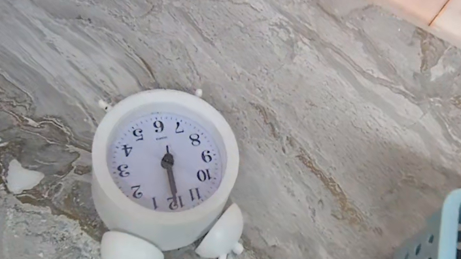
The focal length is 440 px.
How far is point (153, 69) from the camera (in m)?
0.337
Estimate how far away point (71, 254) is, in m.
0.255
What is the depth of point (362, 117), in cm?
37.8
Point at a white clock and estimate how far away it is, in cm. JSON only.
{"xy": [165, 143], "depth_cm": 27.7}
